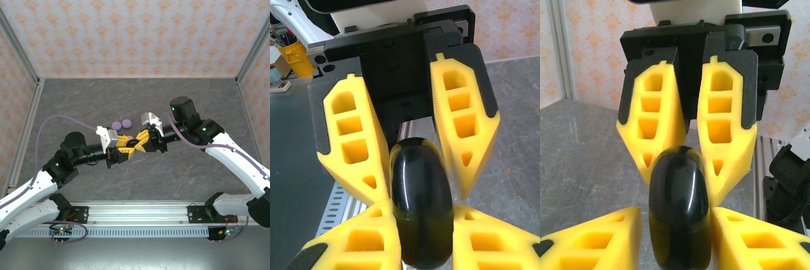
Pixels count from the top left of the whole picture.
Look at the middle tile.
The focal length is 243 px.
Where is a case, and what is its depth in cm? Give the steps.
Position in the image: (420, 178)
Endpoints: (393, 207), (452, 198)
Span in the image = √((452 − 393)² + (207 − 198)²) = 60 px
Real span ≈ 1.9 cm
Depth = focal length × real span ÷ span in the image = 243 × 1.9 ÷ 60 = 7.7 cm
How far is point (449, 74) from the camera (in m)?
0.116
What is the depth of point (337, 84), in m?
0.112
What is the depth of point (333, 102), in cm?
10.8
